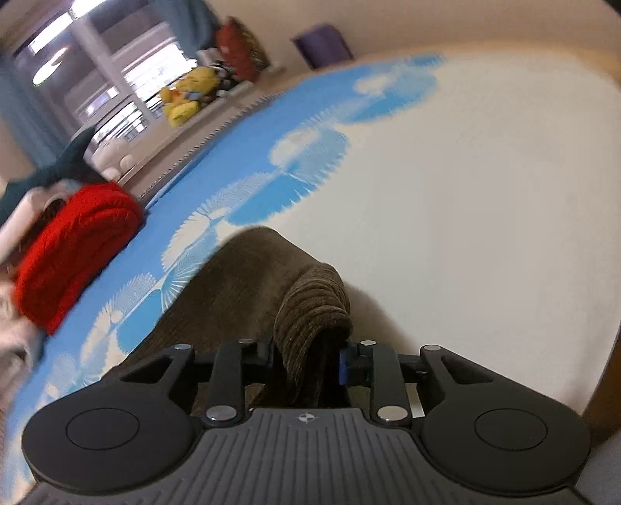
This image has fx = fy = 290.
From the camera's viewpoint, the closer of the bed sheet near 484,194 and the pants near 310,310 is the pants.
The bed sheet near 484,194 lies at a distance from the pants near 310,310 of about 9 inches.
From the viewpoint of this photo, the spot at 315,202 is 15 inches away.
